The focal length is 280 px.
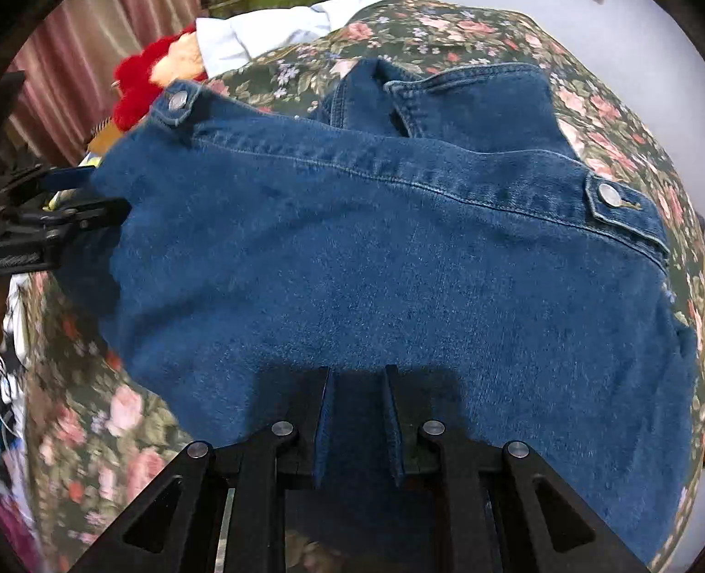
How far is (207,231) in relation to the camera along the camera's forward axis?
0.495ft

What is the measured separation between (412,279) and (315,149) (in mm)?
100

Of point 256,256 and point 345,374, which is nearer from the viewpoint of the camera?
point 345,374

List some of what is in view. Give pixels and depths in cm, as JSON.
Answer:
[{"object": "jacket", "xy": [377, 266], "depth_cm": 13.5}]

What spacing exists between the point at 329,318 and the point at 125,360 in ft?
0.493

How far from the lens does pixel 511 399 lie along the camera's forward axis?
0.103m

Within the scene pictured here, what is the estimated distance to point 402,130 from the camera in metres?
0.179

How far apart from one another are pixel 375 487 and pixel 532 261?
131 millimetres

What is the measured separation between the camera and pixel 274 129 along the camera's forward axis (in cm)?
16.6

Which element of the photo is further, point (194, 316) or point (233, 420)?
point (194, 316)

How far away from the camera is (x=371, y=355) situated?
12.3 centimetres

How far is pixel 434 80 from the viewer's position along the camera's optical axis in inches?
5.98

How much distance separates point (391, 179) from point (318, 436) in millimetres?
132

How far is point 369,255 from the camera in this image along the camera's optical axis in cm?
13.7

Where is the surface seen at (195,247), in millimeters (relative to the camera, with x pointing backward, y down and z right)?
(-149, -24, -94)

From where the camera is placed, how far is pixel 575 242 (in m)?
0.113

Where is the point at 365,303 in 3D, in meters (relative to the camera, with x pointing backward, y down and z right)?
(-0.130, 0.008, 0.006)
